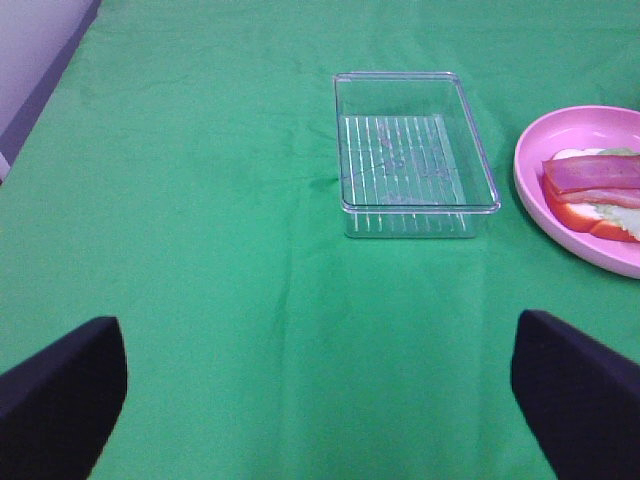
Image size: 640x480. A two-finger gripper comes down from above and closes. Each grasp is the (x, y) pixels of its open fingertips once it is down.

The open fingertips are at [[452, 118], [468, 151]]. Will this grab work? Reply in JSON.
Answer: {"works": false, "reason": "too_narrow"}

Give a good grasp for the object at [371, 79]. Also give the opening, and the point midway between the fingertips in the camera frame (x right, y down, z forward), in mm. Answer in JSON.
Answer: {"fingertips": [[436, 136], [484, 132]], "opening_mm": 51, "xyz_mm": [147, -87, 513]}

